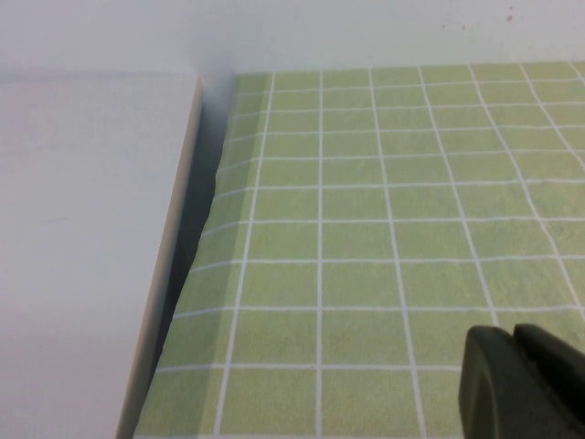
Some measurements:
- Work out how far pixel [106, 391] is from the camera's viewpoint. (Unit: centimeters)
= 28.5
- Determine whether pixel [303, 116] is located at a distance greater than 90 cm from the camera.
= No.
- please estimate depth for pixel [257, 353]
(Unit: centimeters)
= 28.3
- Find out if pixel [203, 412] is farther than 60 cm from the camera
= No.
